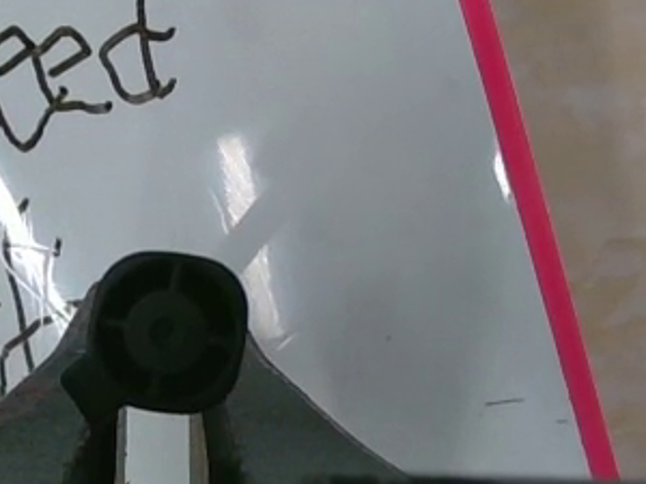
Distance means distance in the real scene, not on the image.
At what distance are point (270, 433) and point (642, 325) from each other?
0.22 m

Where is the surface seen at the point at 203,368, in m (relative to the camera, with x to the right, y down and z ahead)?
(-0.013, 0.013, 0.089)

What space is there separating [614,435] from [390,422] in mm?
99

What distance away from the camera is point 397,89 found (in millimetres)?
189

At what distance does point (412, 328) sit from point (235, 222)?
48 millimetres

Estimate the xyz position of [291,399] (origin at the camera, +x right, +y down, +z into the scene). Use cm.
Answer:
(-0.4, 1.8, 9.8)

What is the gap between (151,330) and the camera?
8.7 centimetres

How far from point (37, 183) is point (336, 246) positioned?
0.255 feet

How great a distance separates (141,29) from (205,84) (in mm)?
20

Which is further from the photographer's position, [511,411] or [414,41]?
[511,411]

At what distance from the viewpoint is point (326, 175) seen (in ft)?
0.65

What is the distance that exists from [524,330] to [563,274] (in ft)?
0.05

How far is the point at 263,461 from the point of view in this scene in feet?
0.26

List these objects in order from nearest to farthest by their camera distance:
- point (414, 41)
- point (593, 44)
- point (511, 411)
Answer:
1. point (414, 41)
2. point (511, 411)
3. point (593, 44)

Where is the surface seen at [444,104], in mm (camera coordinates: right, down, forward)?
(26, -30, 189)

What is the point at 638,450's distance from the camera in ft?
0.90

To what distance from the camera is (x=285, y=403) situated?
3.82 inches

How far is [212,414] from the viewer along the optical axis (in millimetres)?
93

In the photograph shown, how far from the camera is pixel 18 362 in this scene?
0.22m

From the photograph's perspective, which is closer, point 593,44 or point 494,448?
point 494,448

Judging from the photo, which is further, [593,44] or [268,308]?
[593,44]

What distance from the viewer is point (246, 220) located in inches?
7.99

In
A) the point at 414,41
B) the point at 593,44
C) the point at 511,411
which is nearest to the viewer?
the point at 414,41
